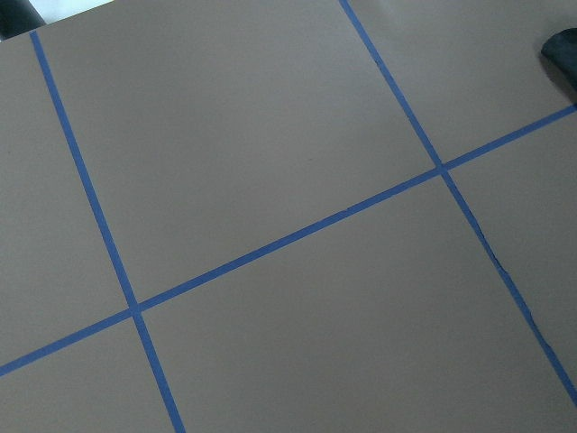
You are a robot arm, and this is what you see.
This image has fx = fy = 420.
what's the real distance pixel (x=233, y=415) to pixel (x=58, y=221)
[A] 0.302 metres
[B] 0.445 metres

[A] 0.302 metres

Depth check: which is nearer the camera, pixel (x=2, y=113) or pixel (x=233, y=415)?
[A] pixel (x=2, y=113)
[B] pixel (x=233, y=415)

[B] pixel (x=233, y=415)

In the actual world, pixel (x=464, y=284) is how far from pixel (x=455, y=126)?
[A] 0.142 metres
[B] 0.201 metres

[B] 0.201 metres

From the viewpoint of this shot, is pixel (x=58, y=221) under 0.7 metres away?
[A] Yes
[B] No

[A] Yes

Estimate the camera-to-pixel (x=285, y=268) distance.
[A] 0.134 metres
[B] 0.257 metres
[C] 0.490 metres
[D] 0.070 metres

[C] 0.490 metres

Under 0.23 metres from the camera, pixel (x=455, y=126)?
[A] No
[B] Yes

[A] No

